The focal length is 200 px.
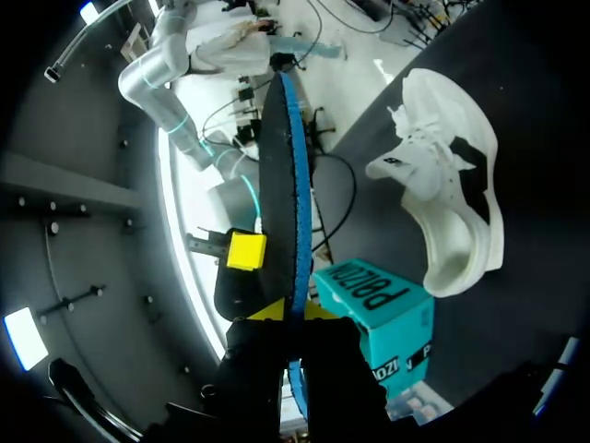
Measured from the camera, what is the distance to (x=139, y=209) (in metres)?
2.513

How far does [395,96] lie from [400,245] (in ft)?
1.017

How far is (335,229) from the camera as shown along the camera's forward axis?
31.44 inches

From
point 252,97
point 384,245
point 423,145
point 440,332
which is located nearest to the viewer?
point 423,145

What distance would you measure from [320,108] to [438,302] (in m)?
2.606

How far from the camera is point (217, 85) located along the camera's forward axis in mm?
3022

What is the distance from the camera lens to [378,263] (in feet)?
1.665

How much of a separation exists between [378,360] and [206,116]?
4.080 metres

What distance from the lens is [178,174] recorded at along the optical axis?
3.007 meters

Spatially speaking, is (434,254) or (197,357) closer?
(434,254)

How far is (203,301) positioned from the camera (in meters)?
3.109

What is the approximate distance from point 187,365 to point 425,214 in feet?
13.492

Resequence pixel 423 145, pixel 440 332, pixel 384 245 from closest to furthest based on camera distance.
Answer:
pixel 423 145 → pixel 440 332 → pixel 384 245

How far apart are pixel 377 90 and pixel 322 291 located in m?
1.481

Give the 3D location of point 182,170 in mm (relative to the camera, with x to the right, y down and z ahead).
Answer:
(-2065, -1021, 3013)

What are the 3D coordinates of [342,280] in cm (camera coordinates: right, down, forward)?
(13.0, 14.9, 51.6)

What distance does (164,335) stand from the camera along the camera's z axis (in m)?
2.336

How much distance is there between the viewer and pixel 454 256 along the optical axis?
0.587ft

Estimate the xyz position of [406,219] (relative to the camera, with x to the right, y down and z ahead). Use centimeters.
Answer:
(22.5, -1.5, 35.2)

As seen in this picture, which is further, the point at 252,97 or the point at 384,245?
the point at 252,97

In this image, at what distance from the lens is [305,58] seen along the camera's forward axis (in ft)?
6.629

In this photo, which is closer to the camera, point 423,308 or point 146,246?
point 423,308

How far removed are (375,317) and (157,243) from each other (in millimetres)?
3487
